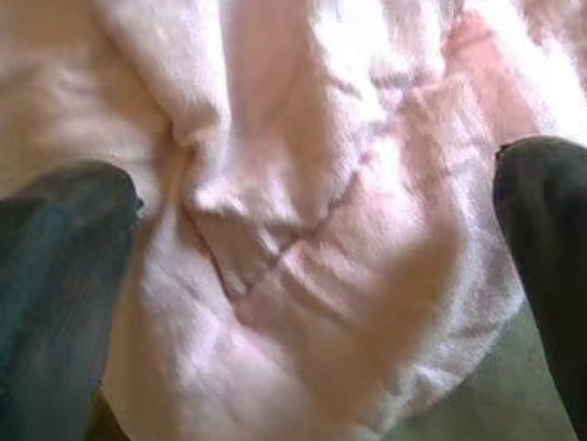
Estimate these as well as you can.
**Question:** please estimate depth for point (x=100, y=249)
**Answer:** 8.0 centimeters

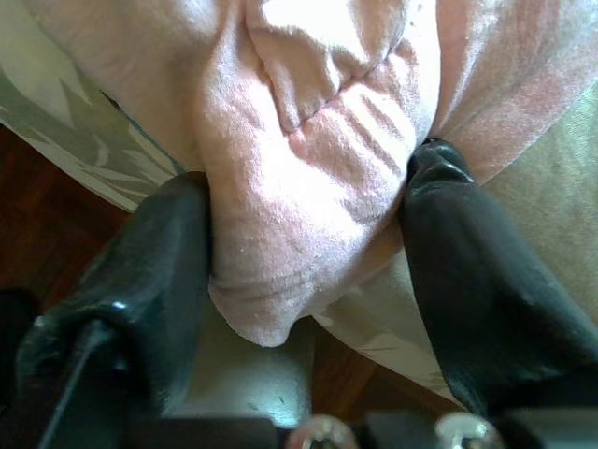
**Question:** please estimate depth for point (x=371, y=96)
**Answer:** 7.8 centimeters

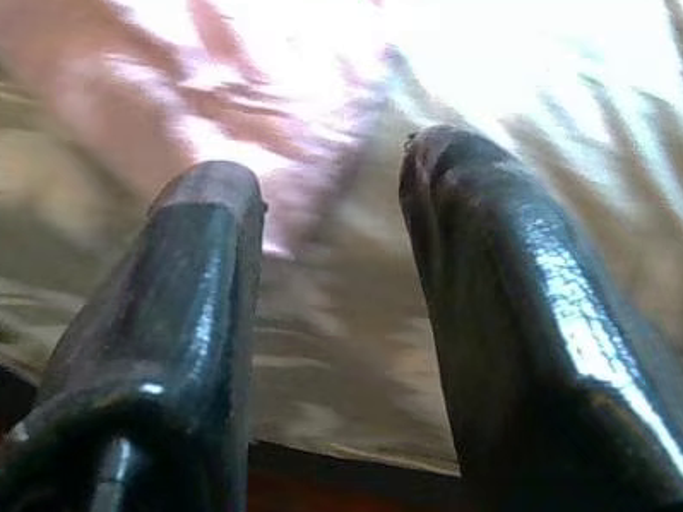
**Question:** please estimate depth for point (x=368, y=9)
**Answer:** 33.6 centimeters

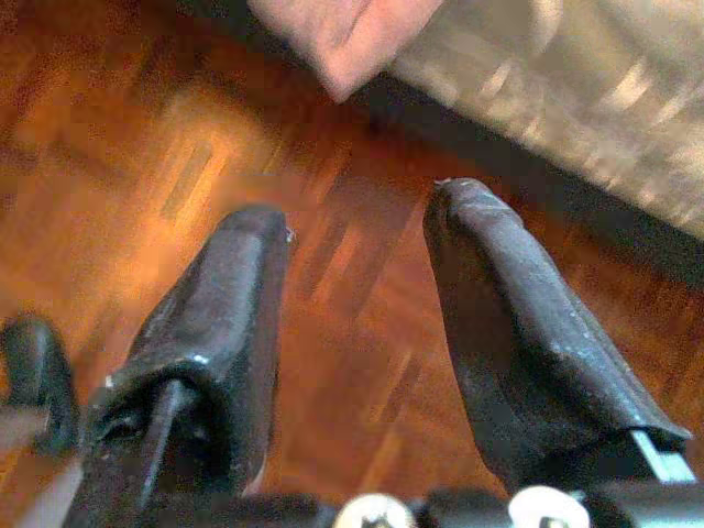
**Question:** please estimate depth for point (x=506, y=428)
**Answer:** 6.6 centimeters

